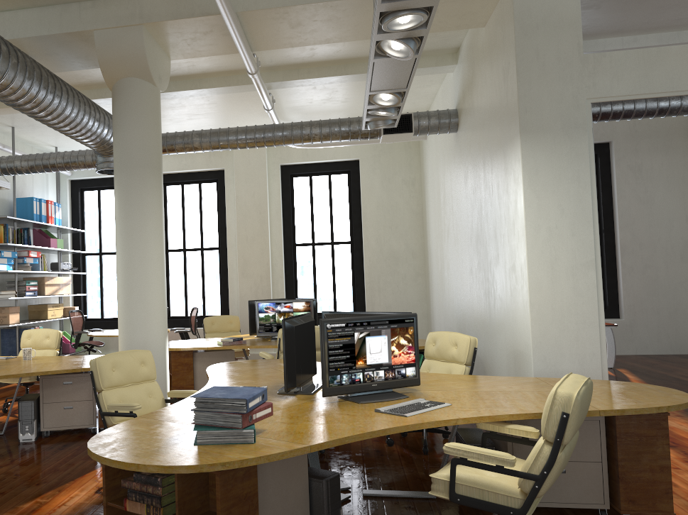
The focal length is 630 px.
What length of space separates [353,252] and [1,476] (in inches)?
353

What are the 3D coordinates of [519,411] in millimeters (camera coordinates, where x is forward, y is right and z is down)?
(3957, 1001, 900)

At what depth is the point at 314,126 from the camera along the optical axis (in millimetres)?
8730

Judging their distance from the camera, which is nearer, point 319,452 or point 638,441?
point 638,441

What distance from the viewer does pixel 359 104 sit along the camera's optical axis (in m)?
10.7

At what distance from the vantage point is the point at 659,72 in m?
5.92

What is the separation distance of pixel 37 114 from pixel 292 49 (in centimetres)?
332

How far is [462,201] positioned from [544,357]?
327 centimetres

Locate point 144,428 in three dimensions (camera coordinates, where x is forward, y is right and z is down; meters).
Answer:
(3.41, -1.11, 0.97)

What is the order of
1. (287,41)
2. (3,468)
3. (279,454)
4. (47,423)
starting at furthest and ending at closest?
(287,41), (47,423), (3,468), (279,454)

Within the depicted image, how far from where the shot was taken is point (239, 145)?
8.78 meters

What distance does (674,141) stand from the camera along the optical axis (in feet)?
42.2

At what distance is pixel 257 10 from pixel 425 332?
812cm

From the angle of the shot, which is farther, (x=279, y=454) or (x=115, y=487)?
(x=115, y=487)

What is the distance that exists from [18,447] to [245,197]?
766 centimetres

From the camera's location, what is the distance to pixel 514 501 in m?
3.27

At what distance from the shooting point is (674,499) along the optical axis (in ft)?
15.5

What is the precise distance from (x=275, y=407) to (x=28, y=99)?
3857 mm

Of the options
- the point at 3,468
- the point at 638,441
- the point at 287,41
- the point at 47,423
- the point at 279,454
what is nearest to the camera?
the point at 279,454

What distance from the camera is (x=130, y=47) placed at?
19.7 feet

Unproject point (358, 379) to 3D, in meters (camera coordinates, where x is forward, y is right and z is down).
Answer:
(4.29, 0.09, 0.81)

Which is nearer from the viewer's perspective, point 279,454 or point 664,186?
point 279,454

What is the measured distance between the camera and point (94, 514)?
404 cm
